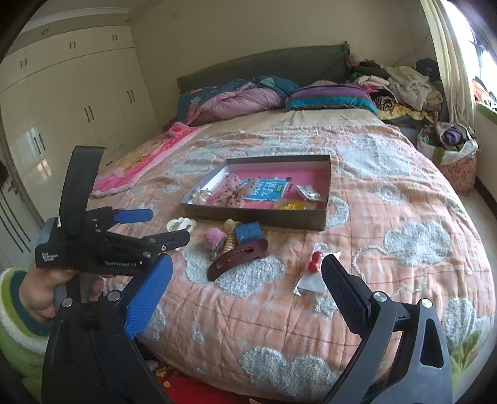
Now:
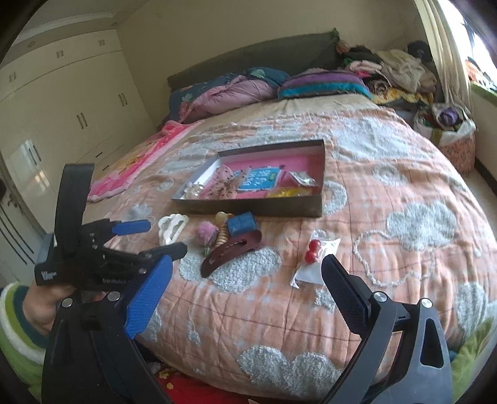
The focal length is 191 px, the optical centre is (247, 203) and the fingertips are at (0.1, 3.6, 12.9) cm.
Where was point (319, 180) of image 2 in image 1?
[324, 195]
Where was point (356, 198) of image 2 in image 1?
[357, 214]
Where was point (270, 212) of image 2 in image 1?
[276, 223]
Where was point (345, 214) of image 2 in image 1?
[347, 229]
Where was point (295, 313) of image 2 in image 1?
[296, 318]
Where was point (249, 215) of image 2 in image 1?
[257, 225]
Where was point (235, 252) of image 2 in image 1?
[241, 258]
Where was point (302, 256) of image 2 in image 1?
[305, 266]
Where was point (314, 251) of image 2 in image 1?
[317, 262]
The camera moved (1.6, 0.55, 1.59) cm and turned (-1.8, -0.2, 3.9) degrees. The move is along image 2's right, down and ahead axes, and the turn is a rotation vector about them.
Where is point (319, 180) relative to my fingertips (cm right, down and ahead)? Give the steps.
Same point in image 1: (324, 195)
Lens distortion: small
Without the rotation = (324, 195) rotated by (1.8, 0.2, -3.9) degrees = (324, 184)
Parallax in x = 324 - 319 = 5 px, too small to triangulate
Estimated depth ≈ 33.3 cm
Right of the camera ≈ 13.4 cm
Down from the camera ≈ -4.3 cm
From the fingertips = (right, down, depth) - fingertips = (13.4, -4.3, 33.3) - (0.1, 3.6, 12.9) = (13.3, -7.9, 20.4) cm
Between the fingers? no
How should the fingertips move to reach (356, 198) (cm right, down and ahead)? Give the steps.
Same point in image 1: (357, 214)
Lens distortion: too large to triangulate
Estimated depth ≈ 28.0 cm
Right of the camera ≈ 18.1 cm
Down from the camera ≈ -0.9 cm
From the fingertips = (right, down, depth) - fingertips = (18.1, -0.9, 28.0) - (0.1, 3.6, 12.9) = (18.0, -4.5, 15.1) cm
Between the fingers? no
